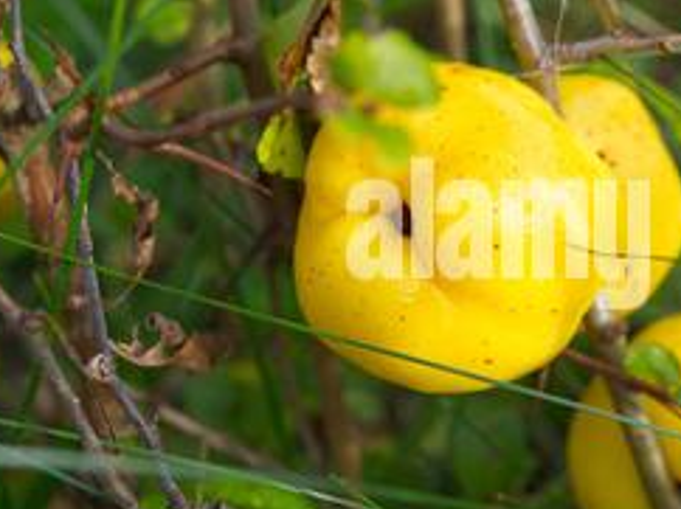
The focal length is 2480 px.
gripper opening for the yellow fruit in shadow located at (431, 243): 1.7 inches
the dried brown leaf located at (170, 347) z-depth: 14.6 inches
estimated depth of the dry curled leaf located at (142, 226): 14.1 inches
